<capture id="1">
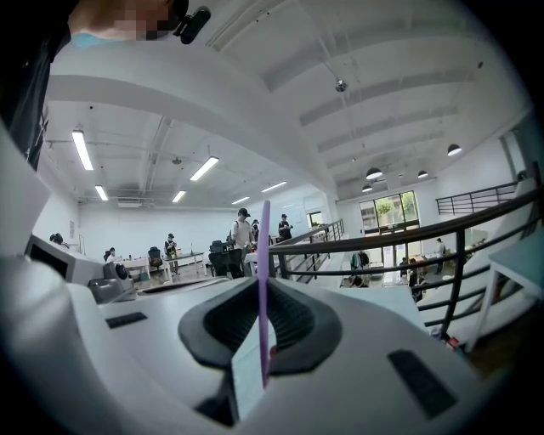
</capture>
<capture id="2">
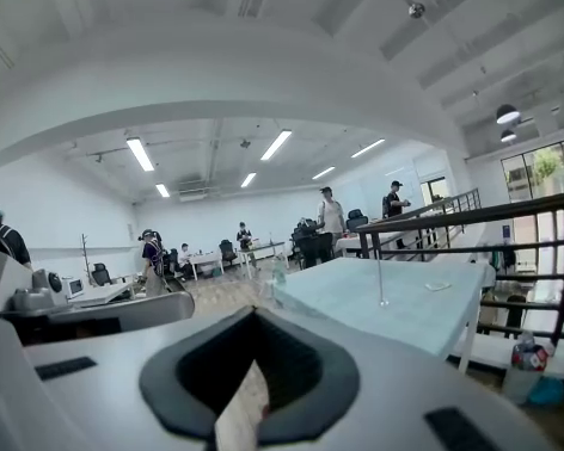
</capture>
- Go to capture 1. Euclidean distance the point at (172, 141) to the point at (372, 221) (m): 7.9
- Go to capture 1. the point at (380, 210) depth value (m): 4.8
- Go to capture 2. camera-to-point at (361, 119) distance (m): 1.8
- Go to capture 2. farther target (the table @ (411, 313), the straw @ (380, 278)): straw
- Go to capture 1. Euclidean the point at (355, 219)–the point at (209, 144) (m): 6.5
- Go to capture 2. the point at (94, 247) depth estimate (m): 2.6
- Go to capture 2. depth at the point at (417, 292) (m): 0.7
